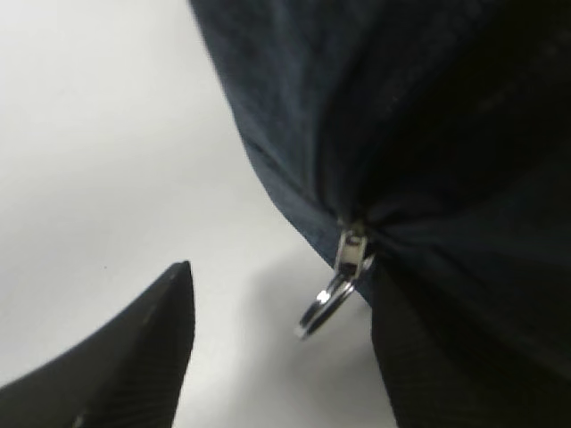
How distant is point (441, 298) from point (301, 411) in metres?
0.09

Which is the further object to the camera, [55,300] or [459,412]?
[55,300]

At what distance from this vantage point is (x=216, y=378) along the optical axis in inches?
6.45

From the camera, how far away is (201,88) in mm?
220

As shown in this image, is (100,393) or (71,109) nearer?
(100,393)

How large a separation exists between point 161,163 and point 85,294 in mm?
65

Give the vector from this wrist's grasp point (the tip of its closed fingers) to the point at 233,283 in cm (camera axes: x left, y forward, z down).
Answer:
(2.1, 5.7, 1.0)

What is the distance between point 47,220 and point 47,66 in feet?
0.29

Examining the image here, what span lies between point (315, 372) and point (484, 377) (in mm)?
103

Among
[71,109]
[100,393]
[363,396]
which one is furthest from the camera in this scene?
[71,109]

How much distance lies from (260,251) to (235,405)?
0.06 metres

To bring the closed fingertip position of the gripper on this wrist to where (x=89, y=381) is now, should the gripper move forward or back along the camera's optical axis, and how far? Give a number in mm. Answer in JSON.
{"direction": "back", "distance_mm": 54}

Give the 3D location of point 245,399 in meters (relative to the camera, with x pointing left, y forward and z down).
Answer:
(0.015, 0.160, 0.073)

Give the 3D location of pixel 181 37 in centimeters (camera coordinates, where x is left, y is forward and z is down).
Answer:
(5.7, 23.5, -8.6)

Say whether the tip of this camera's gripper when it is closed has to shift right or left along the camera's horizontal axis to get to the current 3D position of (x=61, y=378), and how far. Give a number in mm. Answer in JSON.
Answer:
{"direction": "left", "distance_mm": 34}

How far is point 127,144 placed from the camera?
0.685 feet

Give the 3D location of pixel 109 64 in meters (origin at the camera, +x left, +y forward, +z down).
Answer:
(0.093, 0.231, -0.070)

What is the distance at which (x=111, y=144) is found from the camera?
21.0 cm

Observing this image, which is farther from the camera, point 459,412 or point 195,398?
point 195,398

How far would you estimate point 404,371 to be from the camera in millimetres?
95

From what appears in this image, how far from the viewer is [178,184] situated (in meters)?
0.20

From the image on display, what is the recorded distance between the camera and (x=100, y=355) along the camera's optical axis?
76 mm

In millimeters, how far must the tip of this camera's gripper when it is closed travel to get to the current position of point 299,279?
56

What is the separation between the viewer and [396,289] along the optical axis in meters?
0.10

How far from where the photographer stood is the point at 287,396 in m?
0.16

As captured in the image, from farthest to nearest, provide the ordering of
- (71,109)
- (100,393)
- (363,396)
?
(71,109) → (363,396) → (100,393)

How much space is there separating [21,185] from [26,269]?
41mm
